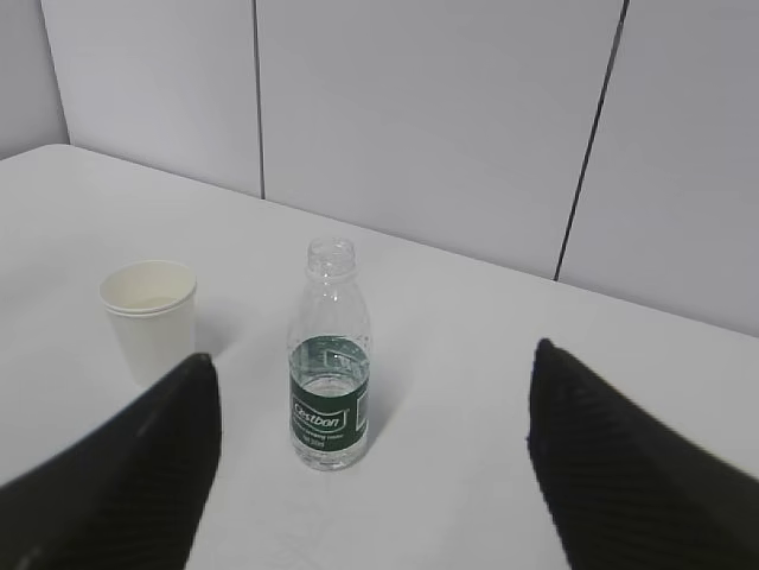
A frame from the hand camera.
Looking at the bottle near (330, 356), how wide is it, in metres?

0.056 metres.

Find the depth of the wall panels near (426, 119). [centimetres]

67.0 centimetres.

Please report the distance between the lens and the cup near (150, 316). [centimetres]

45.7 centimetres.

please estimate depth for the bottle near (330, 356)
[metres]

0.386 metres.

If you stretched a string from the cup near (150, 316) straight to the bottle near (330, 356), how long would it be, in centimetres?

16.4 centimetres.

